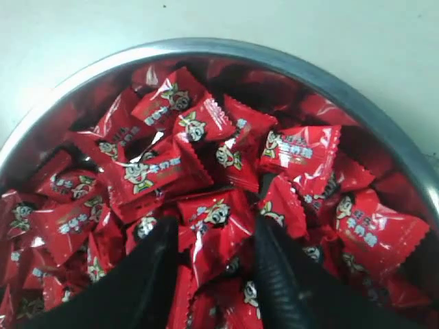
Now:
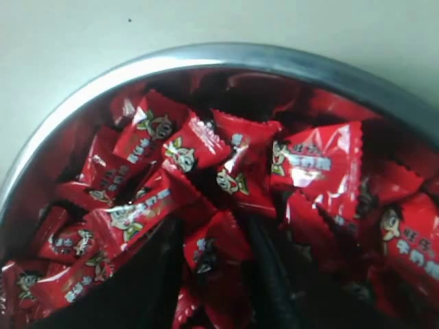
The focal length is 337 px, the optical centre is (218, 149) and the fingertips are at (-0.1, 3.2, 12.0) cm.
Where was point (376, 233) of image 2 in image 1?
[333, 212]
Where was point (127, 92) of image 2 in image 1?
[155, 66]
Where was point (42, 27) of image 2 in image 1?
out of view
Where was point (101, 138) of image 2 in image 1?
[123, 98]
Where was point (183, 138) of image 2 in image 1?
[197, 113]
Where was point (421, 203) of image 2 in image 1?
[369, 194]
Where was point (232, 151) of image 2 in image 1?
[235, 132]
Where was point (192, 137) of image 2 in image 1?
[205, 113]
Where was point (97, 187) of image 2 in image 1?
[109, 140]
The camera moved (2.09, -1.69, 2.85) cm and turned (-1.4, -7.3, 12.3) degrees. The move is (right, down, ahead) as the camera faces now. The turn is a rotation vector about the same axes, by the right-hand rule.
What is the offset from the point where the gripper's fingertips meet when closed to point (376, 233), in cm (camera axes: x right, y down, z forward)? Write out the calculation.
Match in image 1: (333, 212)
Lens distortion: small
With the camera's turn undone = (333, 212) rotated by (1.4, 7.3, -12.3) degrees = (393, 175)
Disparity in y = 175 - 233 = -58 px
Pixels from centre = 175 - 149 = 26 px
Depth = (focal length * move down - pixels from centre * move ahead) / disparity = (337 * (-1.69) - 26 * 2.85) / (-58) = (-569.53 - 74.1) / (-58) = -643.63 / (-58) = 11.1 cm
Right of the camera = (x - centre x) * depth / focal length = (376 - 218) * 11.1 / 337 = 5.2 cm
Down from the camera = (y - centre y) * depth / focal length = (233 - 149) * 11.1 / 337 = 2.8 cm
Offset = (right, down, depth) - fingertips = (5.2, 2.8, 11.1) - (-0.1, 3.2, 12.0) = (5.3, -0.4, -0.9) cm
Would the fingertips close on that exact spot? no
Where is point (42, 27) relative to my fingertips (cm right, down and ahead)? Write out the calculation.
Match in image 1: out of view, so can't triangulate
Estimated depth ~ 20.6 cm
Right of the camera ~ -10.6 cm
Down from the camera ~ -7.4 cm
Offset = (right, down, depth) - fingertips = (-10.6, -7.4, 20.6) - (-0.1, 3.2, 12.0) = (-10.5, -10.6, 8.6) cm
Would the fingertips close on that exact spot? no
